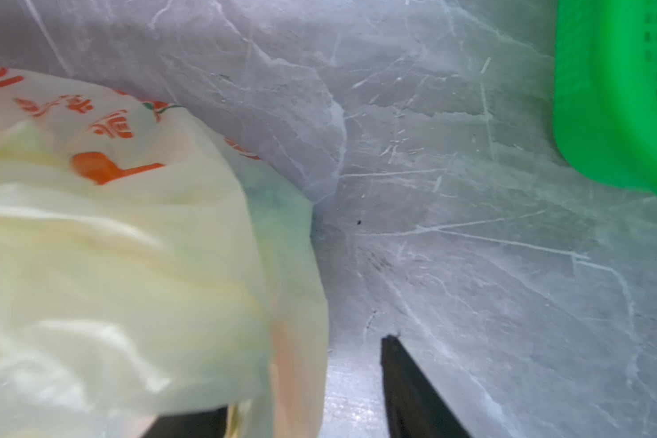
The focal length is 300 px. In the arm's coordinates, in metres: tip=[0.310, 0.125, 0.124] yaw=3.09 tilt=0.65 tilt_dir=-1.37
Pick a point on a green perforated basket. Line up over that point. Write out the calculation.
Green perforated basket: at (650, 61)
Where the gripper would land: (333, 286)
Error right in the picture ≈ 0.117 m
Error up in the picture ≈ 0.088 m
Picture right, in the arm's axes = (cos(yaw), sin(yaw)) = (cos(3.09), sin(3.09)) = (-0.999, 0.052)
Picture up, in the arm's axes = (-sin(yaw), cos(yaw)) = (-0.052, -0.999)
Move = error right × picture right + error up × picture up = 0.117 × (-0.999, 0.052) + 0.088 × (-0.052, -0.999) = (-0.121, -0.082) m
Goal = tip + move = (0.310, 0.125) + (-0.121, -0.082) = (0.189, 0.043) m
Distance to move = √((-0.121)² + (-0.082)²) = 0.146 m
Already lined up (within 0.02 m)? 0.146 ≥ 0.02, so no
